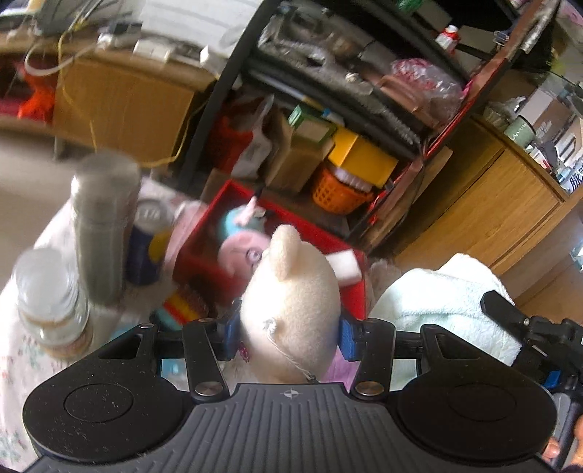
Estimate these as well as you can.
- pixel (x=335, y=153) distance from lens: 78 cm.
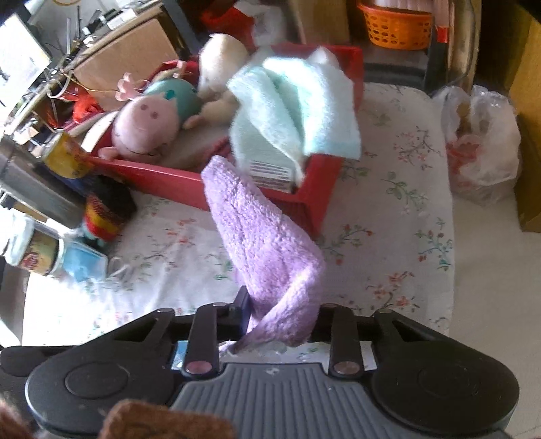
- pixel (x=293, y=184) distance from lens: 17 cm.
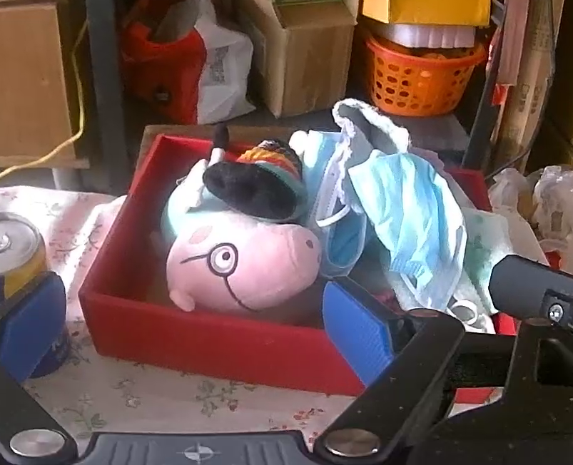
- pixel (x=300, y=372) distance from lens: 34 cm.
